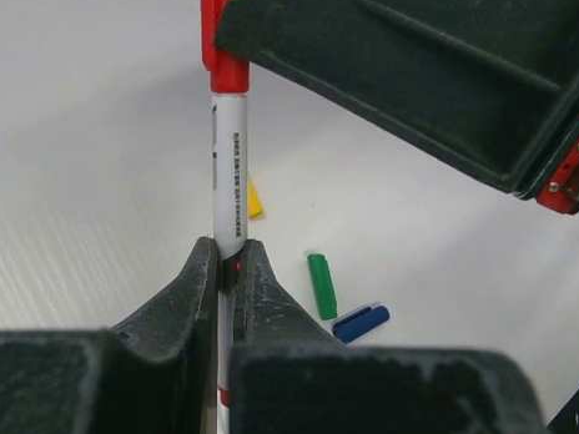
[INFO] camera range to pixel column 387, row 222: 0.36 m
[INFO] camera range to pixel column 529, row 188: 0.11 m
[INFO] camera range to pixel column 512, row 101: 0.11 m
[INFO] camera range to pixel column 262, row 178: 0.34 m
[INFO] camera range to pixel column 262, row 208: 0.32 m
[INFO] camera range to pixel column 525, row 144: 0.11 m
